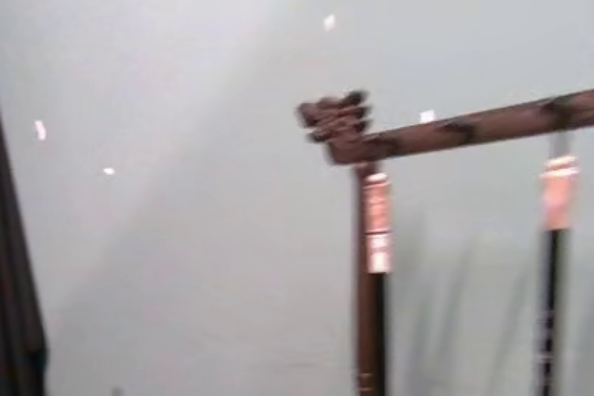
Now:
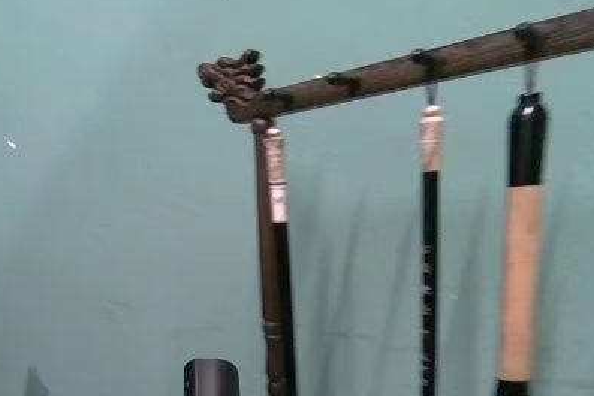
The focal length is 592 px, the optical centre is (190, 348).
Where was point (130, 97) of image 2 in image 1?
[228, 129]
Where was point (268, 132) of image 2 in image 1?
[371, 178]
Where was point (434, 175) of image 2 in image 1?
[560, 233]
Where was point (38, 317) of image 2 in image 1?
[125, 340]
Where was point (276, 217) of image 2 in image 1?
[375, 266]
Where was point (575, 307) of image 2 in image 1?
out of view
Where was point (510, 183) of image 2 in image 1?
out of view
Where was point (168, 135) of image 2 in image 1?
[264, 168]
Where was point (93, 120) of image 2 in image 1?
[189, 150]
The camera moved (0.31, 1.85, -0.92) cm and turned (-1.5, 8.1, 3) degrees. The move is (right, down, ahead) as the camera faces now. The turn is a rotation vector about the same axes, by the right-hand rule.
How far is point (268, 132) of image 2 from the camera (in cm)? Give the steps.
Same point in image 1: (371, 178)
Lens distortion: small
Corrected for the turn = (371, 178) rotated by (1.5, -8.1, -3) degrees = (275, 160)
Shift in y = 160 - 132 = 28 px
Pixels from centre = 160 - 348 = -188 px
Depth = (focal length · move down - pixels from centre · move ahead) / shift = (592 · 1.85 - (-188) · (-0.92)) / 28 = (1095.2 - 172.96) / 28 = 922.24 / 28 = 32.9 cm
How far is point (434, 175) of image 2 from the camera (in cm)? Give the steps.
Same point in image 1: (560, 233)
Lens distortion: small
Corrected for the turn = (560, 233) rotated by (1.5, -8.1, -3) degrees = (448, 210)
Shift in y = 210 - 175 = 35 px
Pixels from centre = 210 - 348 = -138 px
Depth = (focal length · move down - pixels from centre · move ahead) / shift = (592 · 1.85 - (-138) · (-0.92)) / 35 = (1095.2 - 126.96) / 35 = 968.24 / 35 = 27.7 cm
